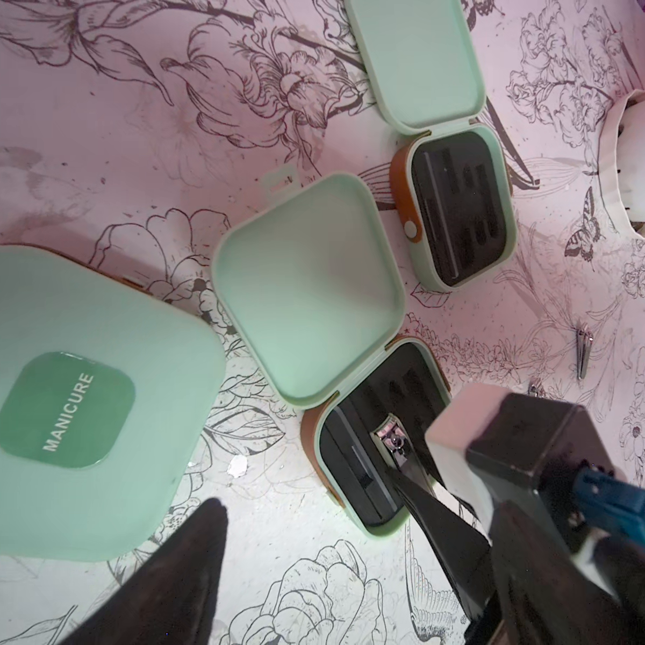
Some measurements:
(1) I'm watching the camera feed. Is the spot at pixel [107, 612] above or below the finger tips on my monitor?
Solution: below
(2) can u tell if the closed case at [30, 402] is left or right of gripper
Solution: left
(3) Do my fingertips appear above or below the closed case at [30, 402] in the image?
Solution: below
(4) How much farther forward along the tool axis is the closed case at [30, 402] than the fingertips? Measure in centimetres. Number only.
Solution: 5
